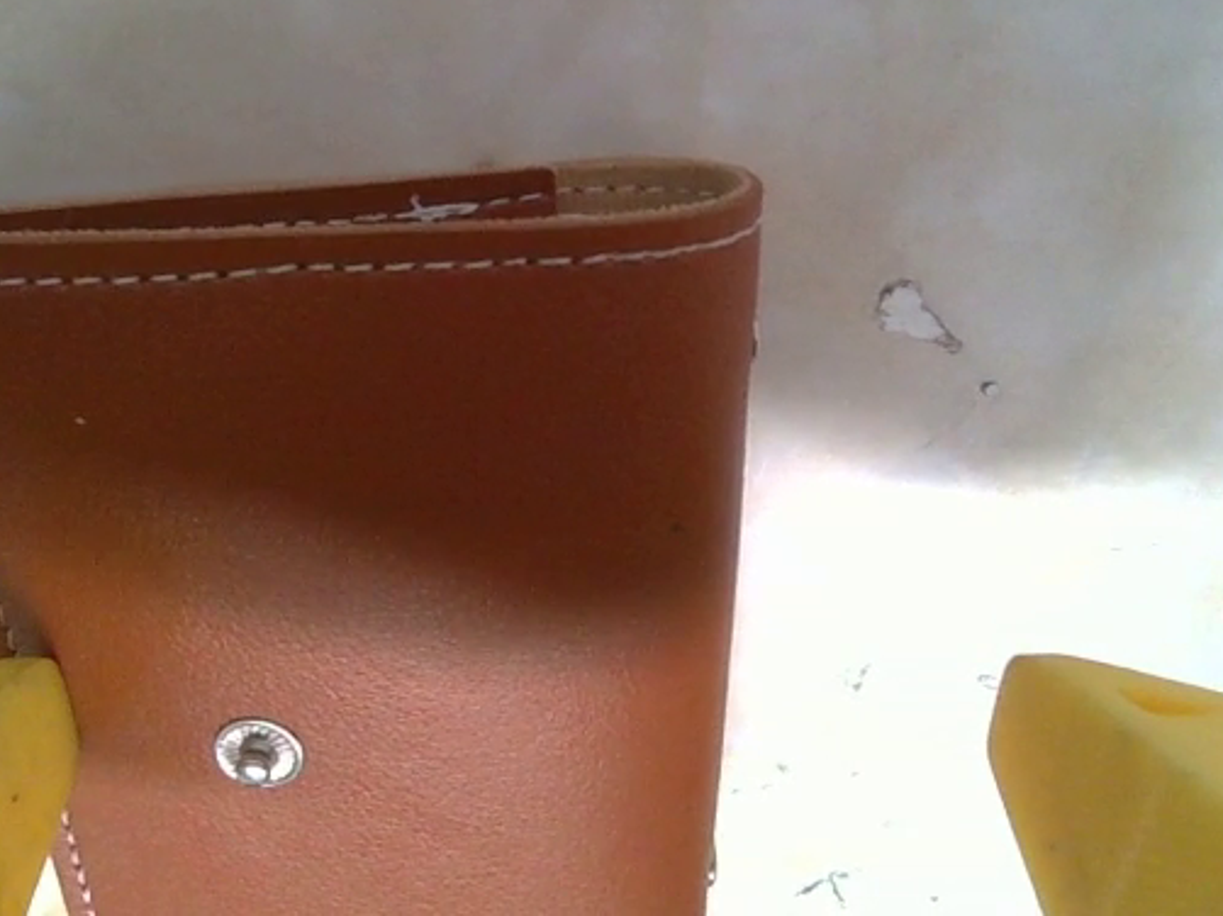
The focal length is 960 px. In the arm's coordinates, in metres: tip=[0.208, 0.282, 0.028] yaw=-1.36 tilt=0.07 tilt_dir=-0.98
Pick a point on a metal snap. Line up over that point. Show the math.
Metal snap: at (257, 749)
Going straight down, the gripper lands at: (535, 703)
Offset right in the image ≈ -0.027 m
Offset up in the image ≈ -0.005 m
Image right, in the arm's axes = (cos(yaw), sin(yaw)) = (cos(-1.36), sin(-1.36)) = (0.209, -0.978)
Image up, in the arm's axes = (-sin(yaw), cos(yaw)) = (0.978, 0.209)
Move = offset right * image right + offset up * image up = -0.027 * (0.209, -0.978) + (-0.005) * (0.978, 0.209) = (-0.011, 0.025) m
New position = tip + move = (0.208, 0.282) + (-0.011, 0.025) = (0.197, 0.307) m
Distance to move = sqrt((-0.011)^2 + 0.025^2) = 0.027 m
Lined up before moving (within 0.02 m)? 0.027 >= 0.02, so no
